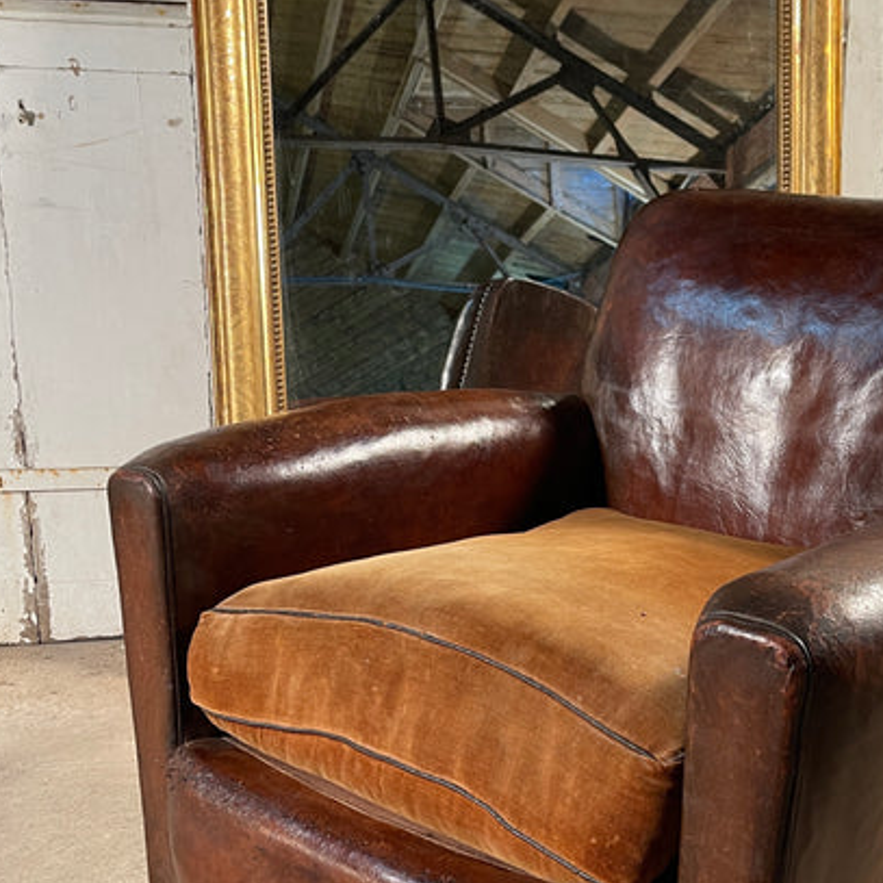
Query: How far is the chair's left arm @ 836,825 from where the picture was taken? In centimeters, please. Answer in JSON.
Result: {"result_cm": 121.7}
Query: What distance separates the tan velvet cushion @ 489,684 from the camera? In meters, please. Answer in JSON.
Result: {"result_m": 1.354}
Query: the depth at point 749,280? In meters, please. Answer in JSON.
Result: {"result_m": 1.873}
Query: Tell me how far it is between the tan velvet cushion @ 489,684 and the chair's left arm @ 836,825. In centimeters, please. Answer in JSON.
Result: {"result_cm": 32.5}
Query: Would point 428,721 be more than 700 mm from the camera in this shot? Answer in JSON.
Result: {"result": true}
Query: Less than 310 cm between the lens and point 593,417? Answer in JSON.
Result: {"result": true}
